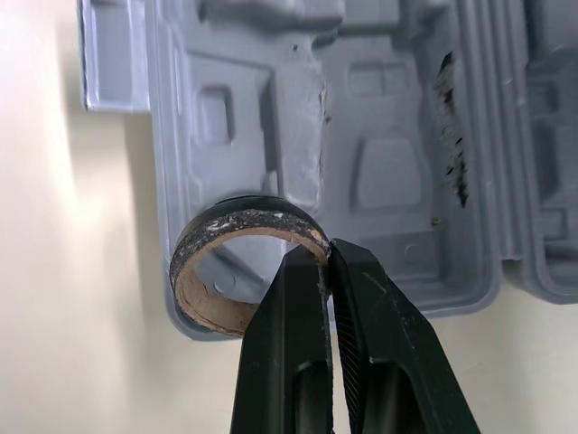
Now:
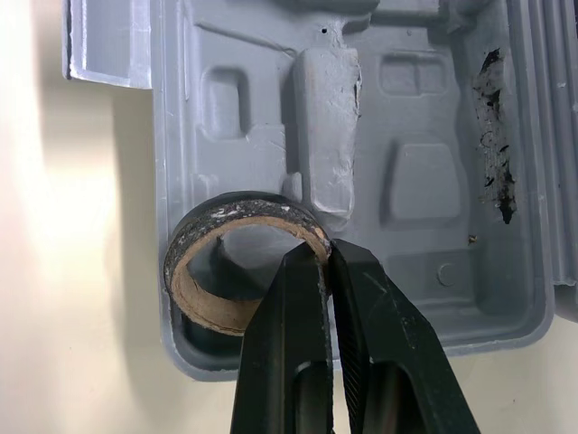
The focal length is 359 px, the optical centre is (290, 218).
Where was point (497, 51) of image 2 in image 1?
[450, 54]
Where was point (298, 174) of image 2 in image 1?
[274, 173]
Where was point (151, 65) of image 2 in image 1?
[149, 91]
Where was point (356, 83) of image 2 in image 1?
[321, 92]
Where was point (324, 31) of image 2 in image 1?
[295, 48]
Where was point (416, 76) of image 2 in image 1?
[382, 79]
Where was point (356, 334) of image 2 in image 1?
on the gripper
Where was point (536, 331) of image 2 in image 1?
[485, 299]
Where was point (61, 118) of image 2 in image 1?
[84, 136]
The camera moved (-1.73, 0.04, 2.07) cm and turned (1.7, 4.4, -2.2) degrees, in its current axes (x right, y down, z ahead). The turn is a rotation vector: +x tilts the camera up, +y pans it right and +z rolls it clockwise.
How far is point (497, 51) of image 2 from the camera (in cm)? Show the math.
In image 1: (450, 54)
Lens distortion: small
Without the rotation = (450, 54) rotated by (-1.7, -4.4, 2.2) degrees = (422, 77)
Shift in x = 422 - 497 = -75 px
Pixels from centre = 422 - 290 = 132 px
Depth = (focal length · move right - pixels from centre · move ahead) / shift = (359 · (-1.73) - 132 · 2.07) / (-75) = (-621.07 - 273.24) / (-75) = -894.31 / (-75) = 11.9 cm
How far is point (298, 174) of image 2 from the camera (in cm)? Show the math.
In image 1: (274, 173)
Lens distortion: small
Without the rotation = (274, 173) rotated by (-1.7, -4.4, 2.2) degrees = (248, 182)
Shift in x = 248 - 298 = -50 px
Pixels from centre = 248 - 290 = -42 px
Depth = (focal length · move right - pixels from centre · move ahead) / shift = (359 · (-1.73) - (-42) · 2.07) / (-50) = (-621.07 - (-86.94)) / (-50) = -534.13 / (-50) = 10.7 cm
